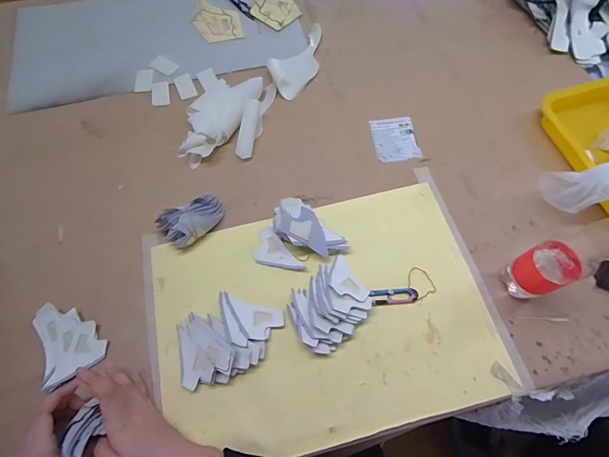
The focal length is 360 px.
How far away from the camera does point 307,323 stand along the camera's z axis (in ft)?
1.54

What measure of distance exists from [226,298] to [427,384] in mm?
283

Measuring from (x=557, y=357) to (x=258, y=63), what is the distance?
670mm

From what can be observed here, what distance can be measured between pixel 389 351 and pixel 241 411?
20.2cm

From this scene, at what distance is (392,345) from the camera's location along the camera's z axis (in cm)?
47.6

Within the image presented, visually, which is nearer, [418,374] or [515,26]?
[418,374]

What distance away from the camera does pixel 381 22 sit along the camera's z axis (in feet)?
2.40

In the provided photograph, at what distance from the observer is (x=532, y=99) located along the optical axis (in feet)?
2.07

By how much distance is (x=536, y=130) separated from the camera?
60.7 centimetres

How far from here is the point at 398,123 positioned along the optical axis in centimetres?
62.5

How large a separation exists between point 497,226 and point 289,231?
1.037ft

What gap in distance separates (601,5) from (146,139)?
0.88 metres

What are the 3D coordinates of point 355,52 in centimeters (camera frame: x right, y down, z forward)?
(9.7, -33.8, 69.8)

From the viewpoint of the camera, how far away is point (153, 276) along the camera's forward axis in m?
0.52

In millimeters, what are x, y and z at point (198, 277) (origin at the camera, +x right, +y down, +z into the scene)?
(-152, 70, 522)

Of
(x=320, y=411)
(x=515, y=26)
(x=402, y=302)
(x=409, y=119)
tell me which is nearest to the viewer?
(x=320, y=411)

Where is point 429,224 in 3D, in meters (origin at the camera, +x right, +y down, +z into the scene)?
(0.188, -0.006, 0.545)

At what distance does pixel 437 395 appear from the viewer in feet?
1.48

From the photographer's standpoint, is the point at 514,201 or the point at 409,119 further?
the point at 409,119

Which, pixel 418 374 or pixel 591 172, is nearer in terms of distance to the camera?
pixel 418 374

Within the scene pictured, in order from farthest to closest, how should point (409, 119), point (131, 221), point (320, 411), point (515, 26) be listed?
1. point (515, 26)
2. point (409, 119)
3. point (131, 221)
4. point (320, 411)

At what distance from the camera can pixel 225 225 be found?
1.822 feet

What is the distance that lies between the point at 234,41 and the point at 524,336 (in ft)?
2.33
